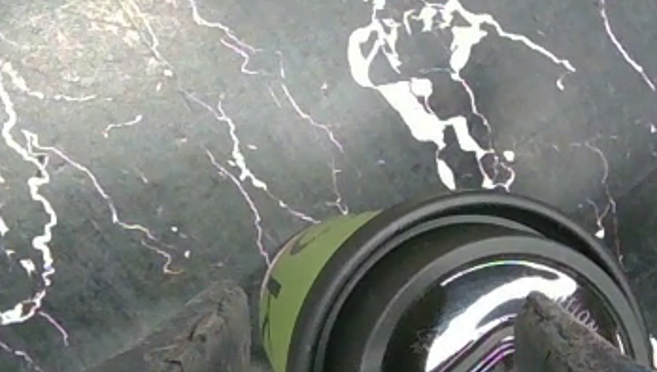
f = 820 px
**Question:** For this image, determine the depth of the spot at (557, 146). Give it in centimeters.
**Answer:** I'd say 31.1 cm.

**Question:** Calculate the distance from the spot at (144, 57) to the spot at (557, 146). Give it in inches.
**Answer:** Around 6.1 in.

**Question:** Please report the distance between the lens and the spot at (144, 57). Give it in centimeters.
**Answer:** Around 26.8 cm.

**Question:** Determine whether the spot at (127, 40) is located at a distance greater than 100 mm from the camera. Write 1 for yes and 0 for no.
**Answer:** 1

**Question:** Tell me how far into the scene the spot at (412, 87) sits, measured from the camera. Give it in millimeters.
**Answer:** It's 294 mm away.

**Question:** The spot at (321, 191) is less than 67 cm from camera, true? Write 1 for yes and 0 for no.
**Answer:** 1

